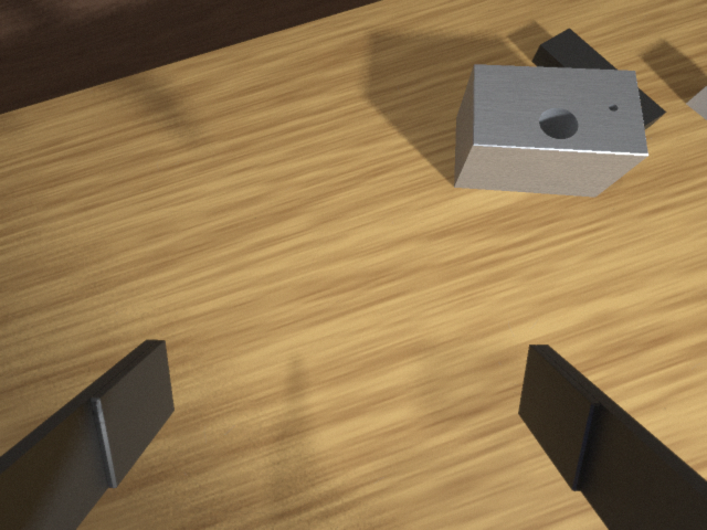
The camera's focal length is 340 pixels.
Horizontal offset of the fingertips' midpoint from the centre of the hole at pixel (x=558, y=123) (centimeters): 17.5cm
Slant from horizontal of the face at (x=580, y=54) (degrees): 0°
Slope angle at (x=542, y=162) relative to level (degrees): 90°
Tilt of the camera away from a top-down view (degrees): 17°
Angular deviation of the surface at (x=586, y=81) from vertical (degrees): 90°
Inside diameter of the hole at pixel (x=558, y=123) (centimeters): 2.1cm
